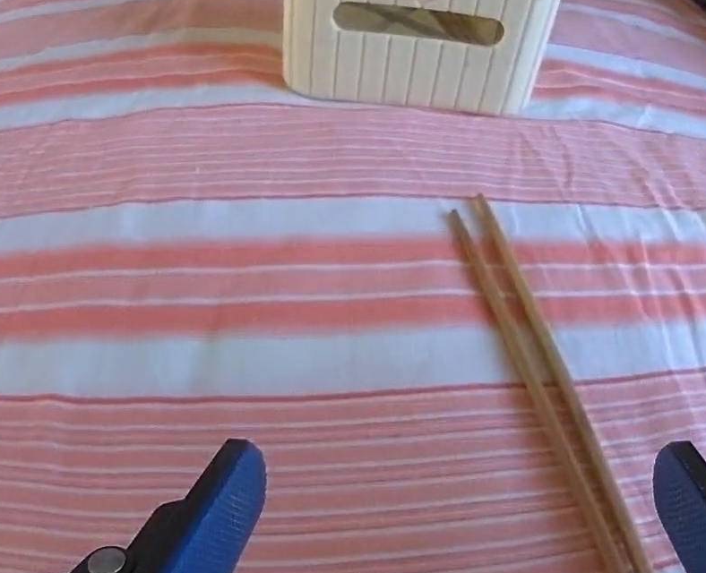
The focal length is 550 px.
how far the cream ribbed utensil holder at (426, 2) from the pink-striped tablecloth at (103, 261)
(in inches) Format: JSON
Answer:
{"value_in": 8.3}
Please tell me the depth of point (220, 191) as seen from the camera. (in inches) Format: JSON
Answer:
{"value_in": 10.7}
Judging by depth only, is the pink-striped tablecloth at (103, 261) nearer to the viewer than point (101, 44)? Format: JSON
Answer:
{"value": true}
